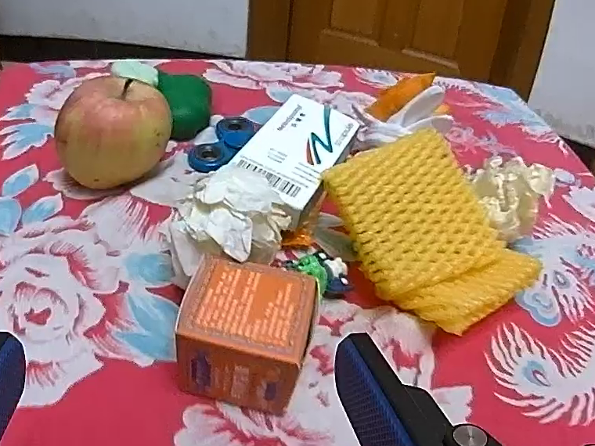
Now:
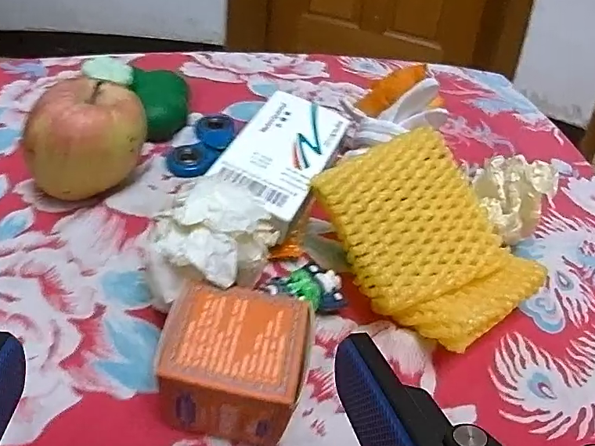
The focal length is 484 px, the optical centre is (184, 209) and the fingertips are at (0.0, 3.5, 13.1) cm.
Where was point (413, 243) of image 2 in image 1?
[414, 233]
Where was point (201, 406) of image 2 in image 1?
[215, 366]
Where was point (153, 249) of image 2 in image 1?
[175, 228]
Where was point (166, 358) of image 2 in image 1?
[185, 321]
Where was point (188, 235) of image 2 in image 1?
[208, 214]
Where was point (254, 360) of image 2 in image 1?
[265, 324]
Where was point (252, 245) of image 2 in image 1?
[266, 226]
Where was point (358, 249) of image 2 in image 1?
[363, 237]
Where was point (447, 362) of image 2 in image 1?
[445, 345]
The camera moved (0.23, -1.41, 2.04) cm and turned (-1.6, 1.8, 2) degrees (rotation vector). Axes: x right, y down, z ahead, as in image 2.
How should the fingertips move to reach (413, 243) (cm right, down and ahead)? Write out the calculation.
Match in image 1: (414, 233)
Lens distortion: too large to triangulate
Estimated depth ≈ 20.4 cm
Right of the camera ≈ 10.5 cm
Down from the camera ≈ 1.6 cm
Offset = (right, down, depth) - fingertips = (10.5, 1.6, 20.4) - (0.0, 3.5, 13.1) = (10.5, -1.9, 7.3) cm
Between the fingers? no
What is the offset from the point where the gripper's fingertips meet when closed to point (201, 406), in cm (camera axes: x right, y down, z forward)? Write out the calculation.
Match in image 1: (215, 366)
Lens distortion: too large to triangulate
Estimated depth ≈ 16.1 cm
Right of the camera ≈ 0.6 cm
Down from the camera ≈ 7.0 cm
Offset = (right, down, depth) - fingertips = (0.6, 7.0, 16.1) - (0.0, 3.5, 13.1) = (0.6, 3.5, 3.0) cm
Between the fingers? no
